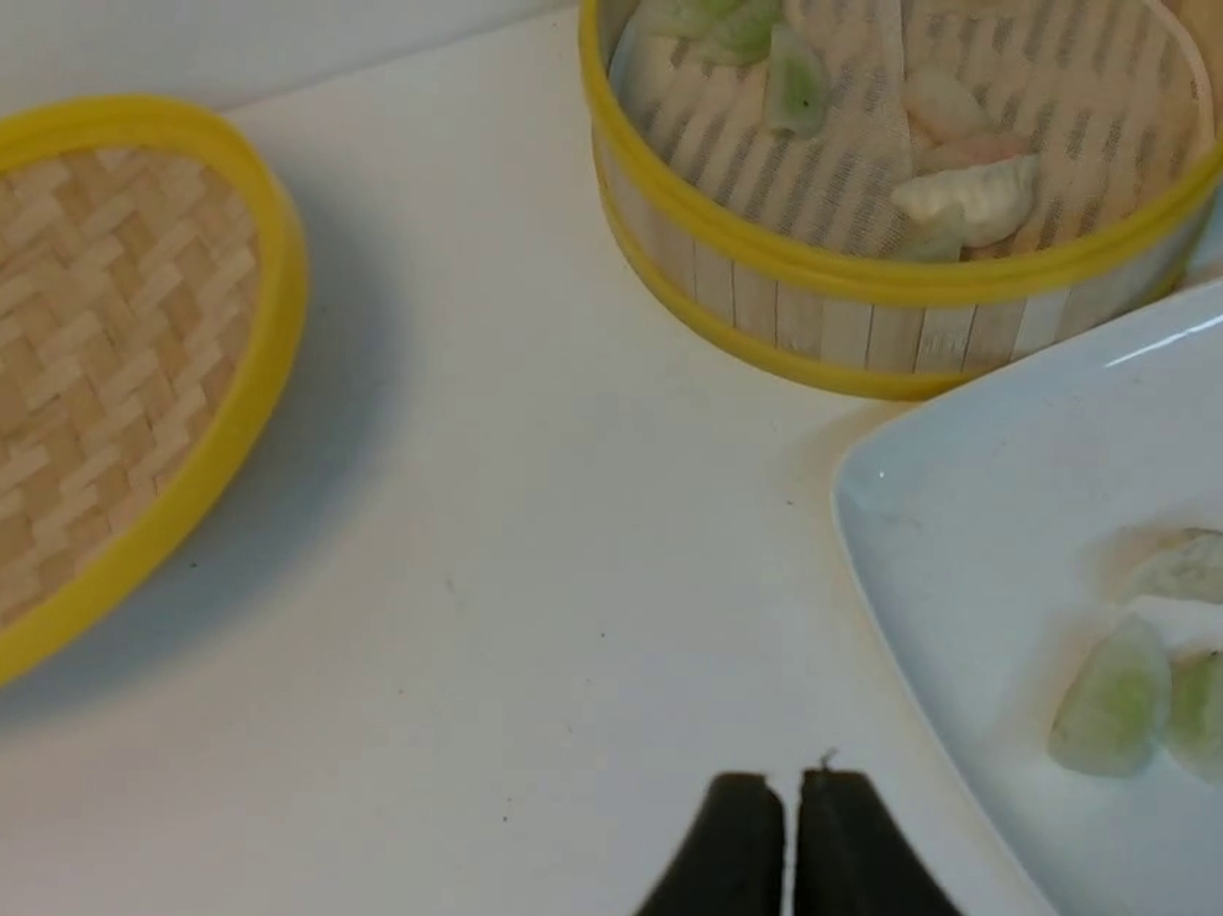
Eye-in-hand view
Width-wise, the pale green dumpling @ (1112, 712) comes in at 3.2 cm.
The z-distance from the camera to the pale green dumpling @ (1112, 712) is 42.9 cm.
